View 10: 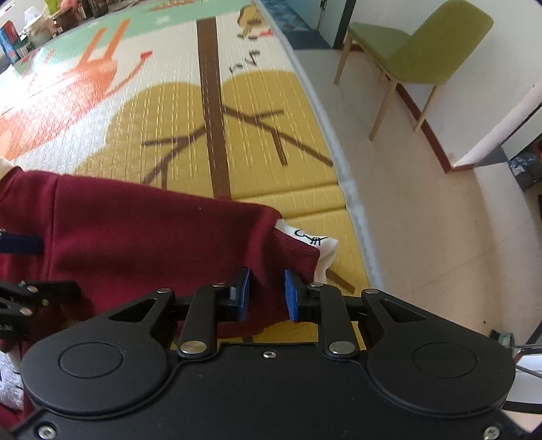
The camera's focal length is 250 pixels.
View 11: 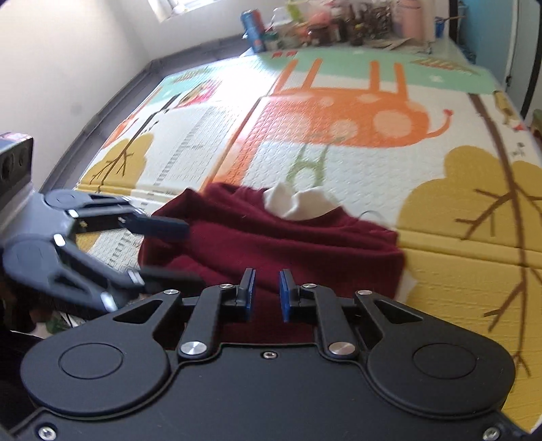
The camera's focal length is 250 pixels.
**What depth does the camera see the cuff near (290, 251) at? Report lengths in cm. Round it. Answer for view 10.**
16 cm

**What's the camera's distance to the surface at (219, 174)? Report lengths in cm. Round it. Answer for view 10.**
23 cm

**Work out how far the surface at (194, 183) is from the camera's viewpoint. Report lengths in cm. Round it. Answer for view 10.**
22 cm

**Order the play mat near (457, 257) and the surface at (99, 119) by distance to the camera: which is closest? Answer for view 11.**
the play mat near (457, 257)

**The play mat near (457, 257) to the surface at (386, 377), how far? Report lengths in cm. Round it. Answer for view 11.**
28 cm

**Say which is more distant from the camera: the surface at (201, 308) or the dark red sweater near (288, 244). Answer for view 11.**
the dark red sweater near (288, 244)

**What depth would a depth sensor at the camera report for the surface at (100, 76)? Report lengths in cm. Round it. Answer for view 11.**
135 cm

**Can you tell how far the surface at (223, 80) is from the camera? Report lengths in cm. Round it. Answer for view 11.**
67 cm

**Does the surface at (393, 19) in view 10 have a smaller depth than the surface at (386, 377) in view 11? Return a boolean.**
false

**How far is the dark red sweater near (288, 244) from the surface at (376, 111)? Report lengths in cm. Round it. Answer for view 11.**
31 cm

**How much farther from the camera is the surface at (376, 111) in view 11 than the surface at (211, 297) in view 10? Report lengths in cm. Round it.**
32 cm

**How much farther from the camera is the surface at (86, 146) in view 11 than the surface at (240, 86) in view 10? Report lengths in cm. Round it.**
108 cm

